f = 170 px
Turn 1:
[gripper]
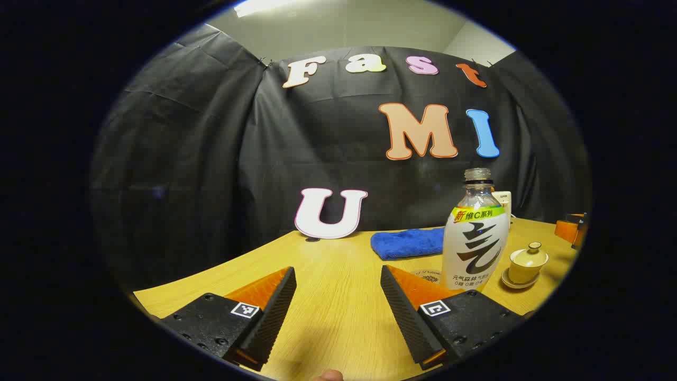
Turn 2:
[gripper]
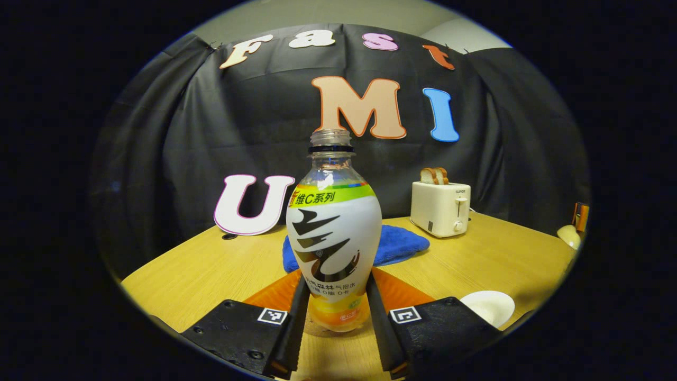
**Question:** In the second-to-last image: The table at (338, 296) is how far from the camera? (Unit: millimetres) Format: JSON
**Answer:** {"estimate_mm": 225}

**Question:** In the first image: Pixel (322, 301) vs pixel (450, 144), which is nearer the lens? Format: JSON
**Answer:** {"estimate": "pixel (322, 301)"}

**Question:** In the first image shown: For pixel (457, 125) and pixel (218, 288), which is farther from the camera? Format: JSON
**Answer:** {"estimate": "pixel (457, 125)"}

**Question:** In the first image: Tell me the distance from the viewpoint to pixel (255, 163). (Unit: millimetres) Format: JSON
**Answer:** {"estimate_mm": 708}

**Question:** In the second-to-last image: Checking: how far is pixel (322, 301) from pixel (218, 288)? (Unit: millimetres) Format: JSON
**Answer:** {"estimate_mm": 192}

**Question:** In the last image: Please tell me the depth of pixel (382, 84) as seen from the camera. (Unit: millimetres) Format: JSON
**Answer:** {"estimate_mm": 575}

